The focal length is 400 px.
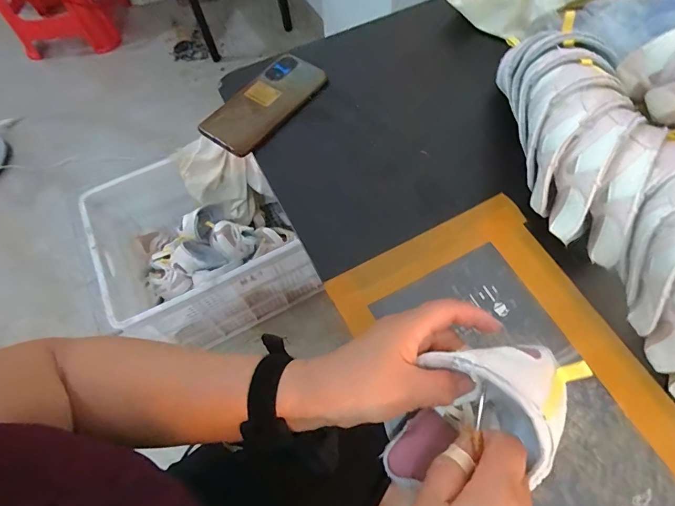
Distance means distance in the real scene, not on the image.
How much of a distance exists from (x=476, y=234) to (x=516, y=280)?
6.3 cm

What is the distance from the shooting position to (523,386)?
25.0 centimetres

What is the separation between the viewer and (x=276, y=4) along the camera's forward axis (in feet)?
6.125

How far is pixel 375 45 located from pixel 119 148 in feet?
3.998

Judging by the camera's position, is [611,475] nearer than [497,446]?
No

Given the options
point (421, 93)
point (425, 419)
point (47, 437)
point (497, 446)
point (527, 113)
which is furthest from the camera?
point (421, 93)

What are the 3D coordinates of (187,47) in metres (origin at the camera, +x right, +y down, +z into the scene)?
(-0.618, -0.851, 1.690)

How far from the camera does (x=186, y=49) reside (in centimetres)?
168.6

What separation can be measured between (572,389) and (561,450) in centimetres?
5.0

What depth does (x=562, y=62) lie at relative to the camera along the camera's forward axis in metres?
0.375

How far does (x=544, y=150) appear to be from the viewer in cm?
35.8

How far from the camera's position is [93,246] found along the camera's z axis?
98.5 cm

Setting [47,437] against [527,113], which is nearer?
[47,437]

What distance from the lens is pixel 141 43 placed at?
1671 millimetres

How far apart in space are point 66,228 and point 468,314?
1526mm

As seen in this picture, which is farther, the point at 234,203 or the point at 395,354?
the point at 234,203

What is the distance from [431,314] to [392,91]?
0.345 meters

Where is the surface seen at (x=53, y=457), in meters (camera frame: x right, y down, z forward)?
(-0.148, 0.107, 0.217)

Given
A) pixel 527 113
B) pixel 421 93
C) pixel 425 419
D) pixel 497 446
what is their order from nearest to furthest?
pixel 497 446
pixel 425 419
pixel 527 113
pixel 421 93

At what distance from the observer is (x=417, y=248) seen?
40.2 cm

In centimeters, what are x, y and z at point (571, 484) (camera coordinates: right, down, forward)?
(18.1, 17.9, 30.0)

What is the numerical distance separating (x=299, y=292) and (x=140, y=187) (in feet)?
1.685

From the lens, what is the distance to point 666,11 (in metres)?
0.383
